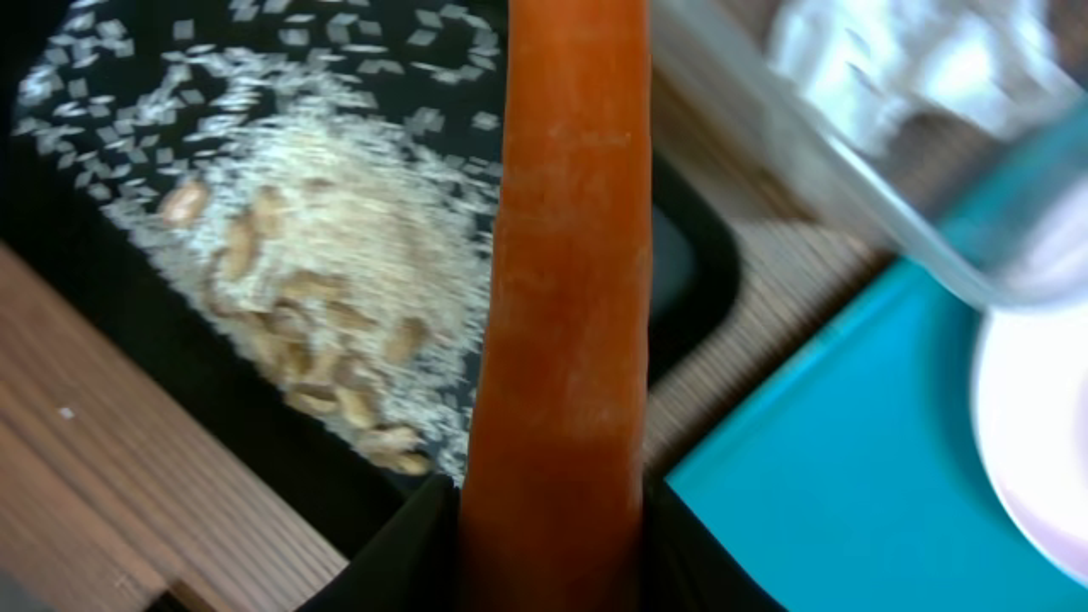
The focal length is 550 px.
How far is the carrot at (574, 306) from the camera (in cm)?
7.7
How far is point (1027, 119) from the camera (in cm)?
16.2
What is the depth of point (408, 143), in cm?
21.4
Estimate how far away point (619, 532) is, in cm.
7.4
